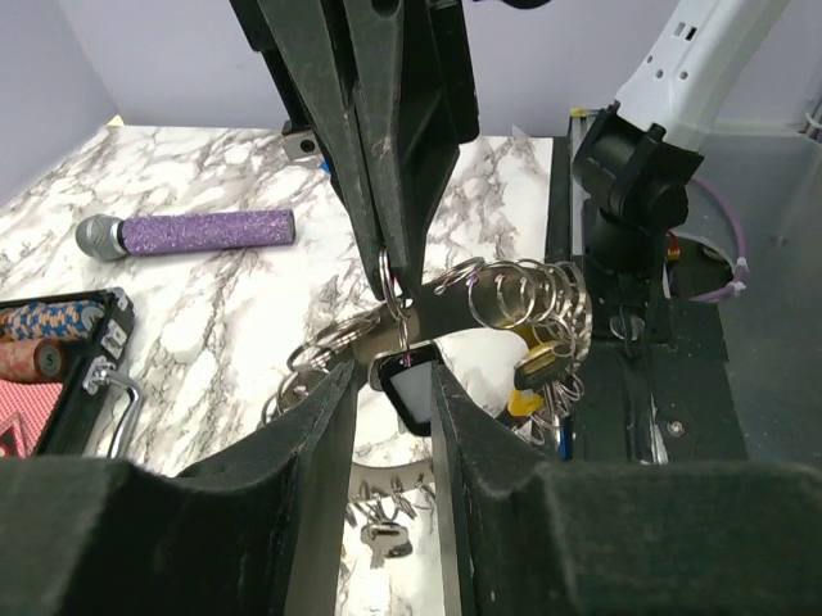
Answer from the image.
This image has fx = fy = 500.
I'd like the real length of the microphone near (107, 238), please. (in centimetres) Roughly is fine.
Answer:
Probably 24 cm.
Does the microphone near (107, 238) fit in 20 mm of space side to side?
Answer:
no
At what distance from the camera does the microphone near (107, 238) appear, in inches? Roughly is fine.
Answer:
21 in or so.
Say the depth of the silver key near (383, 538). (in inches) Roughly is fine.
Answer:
13 in from the camera.
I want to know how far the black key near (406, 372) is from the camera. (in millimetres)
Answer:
It's roughly 164 mm from the lens.
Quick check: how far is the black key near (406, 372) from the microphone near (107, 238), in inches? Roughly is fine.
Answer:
The distance is about 20 in.
